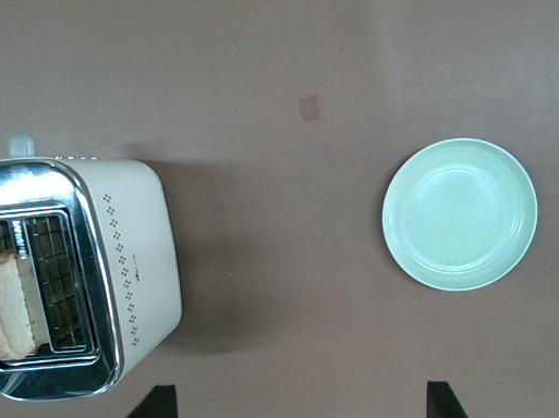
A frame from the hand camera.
If one arm comes in from the left edge of the photo and another from the right, which arm is nearer to the toaster, left or right? left
Which half of the frame is the better place to drop a tool that must not touch the toaster, left or right? right
